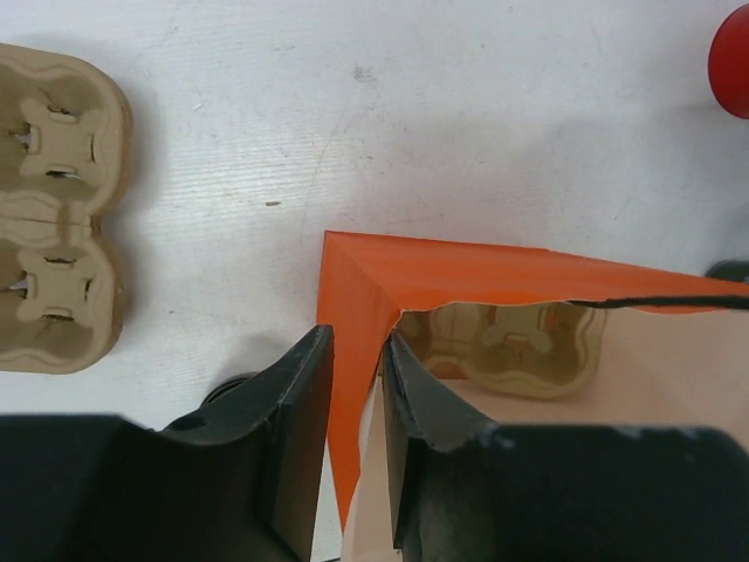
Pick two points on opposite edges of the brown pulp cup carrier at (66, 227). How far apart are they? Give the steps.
Real size ≈ 20.8 cm
Edges: (66, 56), (66, 372)
Size in pixels = 372 - 56 = 316 px
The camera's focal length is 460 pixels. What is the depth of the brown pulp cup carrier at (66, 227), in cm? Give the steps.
Distance from the camera = focal length * real size / size in pixels = 460 * 20.8 / 316 = 30.3 cm
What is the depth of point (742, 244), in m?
0.468
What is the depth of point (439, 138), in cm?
39.8
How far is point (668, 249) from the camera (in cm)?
45.6
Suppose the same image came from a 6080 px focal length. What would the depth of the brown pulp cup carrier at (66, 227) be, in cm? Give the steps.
Distance from the camera = focal length * real size / size in pixels = 6080 * 20.8 / 316 = 400.2 cm
